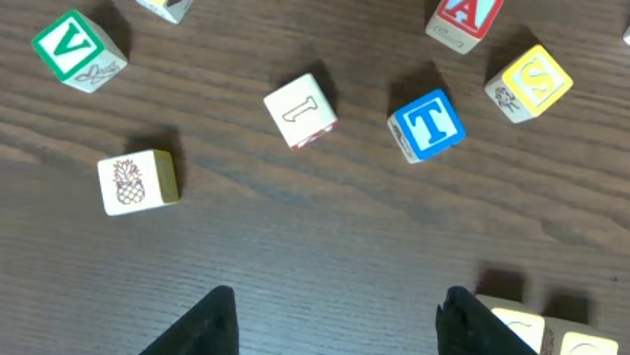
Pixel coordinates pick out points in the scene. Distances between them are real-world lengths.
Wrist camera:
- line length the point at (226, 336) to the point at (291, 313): 196 millimeters
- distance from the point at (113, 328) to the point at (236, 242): 86 millimeters
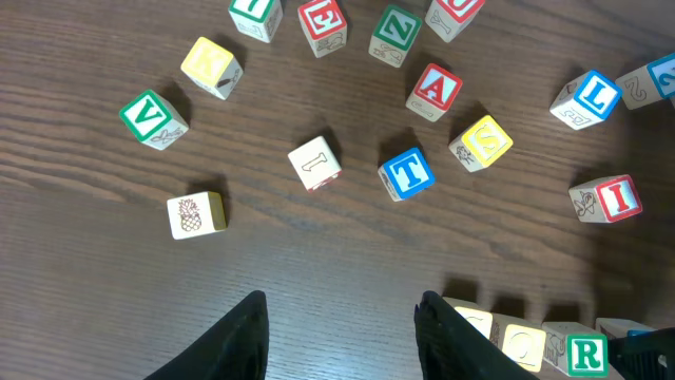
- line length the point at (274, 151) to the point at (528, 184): 214 millimeters
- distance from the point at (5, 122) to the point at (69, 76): 63 millimeters
